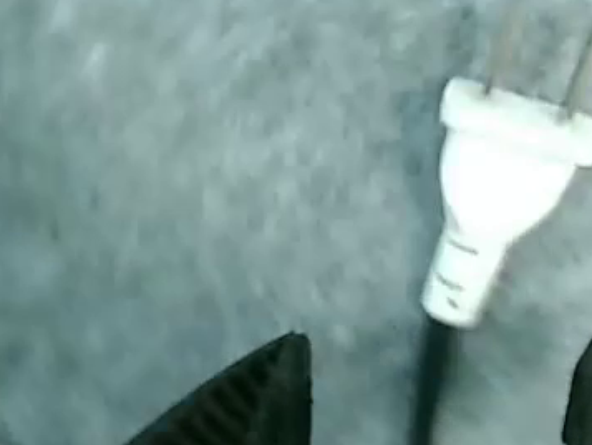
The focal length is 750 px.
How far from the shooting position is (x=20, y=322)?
144 mm

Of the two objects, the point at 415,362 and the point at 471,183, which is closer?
the point at 471,183

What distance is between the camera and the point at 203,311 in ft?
0.449

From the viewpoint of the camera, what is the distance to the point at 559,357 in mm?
129

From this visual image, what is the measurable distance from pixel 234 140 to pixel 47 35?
33mm

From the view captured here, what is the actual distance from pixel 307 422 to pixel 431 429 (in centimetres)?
3.2

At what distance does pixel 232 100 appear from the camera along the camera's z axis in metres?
0.121

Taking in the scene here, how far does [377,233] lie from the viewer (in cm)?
12.6

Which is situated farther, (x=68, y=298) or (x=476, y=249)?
(x=68, y=298)

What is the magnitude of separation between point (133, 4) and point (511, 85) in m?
0.060

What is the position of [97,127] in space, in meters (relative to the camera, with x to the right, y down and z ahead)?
(-0.032, -0.016, 0.127)

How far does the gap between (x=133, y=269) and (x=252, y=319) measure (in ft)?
0.075

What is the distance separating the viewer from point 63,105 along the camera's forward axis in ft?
0.415

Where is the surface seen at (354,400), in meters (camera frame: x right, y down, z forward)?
(0.011, 0.033, 0.139)

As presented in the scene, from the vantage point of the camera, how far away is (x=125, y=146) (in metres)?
0.127

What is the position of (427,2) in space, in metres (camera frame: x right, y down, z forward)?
(0.020, -0.033, 0.111)

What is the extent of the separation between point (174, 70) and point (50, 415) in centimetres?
7.4

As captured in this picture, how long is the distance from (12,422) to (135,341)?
0.033m

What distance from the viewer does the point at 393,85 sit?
4.58 inches

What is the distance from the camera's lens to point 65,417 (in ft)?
0.495

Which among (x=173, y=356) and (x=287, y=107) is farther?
(x=173, y=356)
